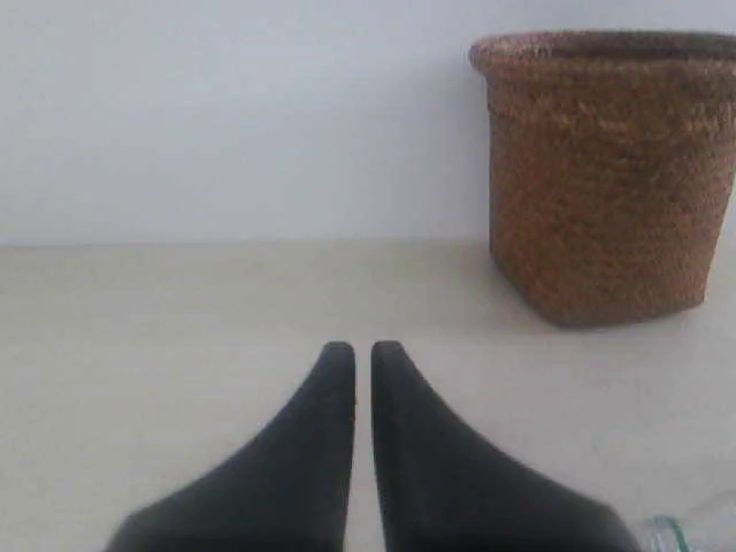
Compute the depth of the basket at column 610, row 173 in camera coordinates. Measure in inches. about 17.3in
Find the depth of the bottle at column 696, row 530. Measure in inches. about 13.0in
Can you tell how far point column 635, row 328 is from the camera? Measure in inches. about 20.1in
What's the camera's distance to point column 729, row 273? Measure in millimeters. about 598mm
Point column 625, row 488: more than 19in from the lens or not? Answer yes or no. no
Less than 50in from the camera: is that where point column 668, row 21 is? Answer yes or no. yes
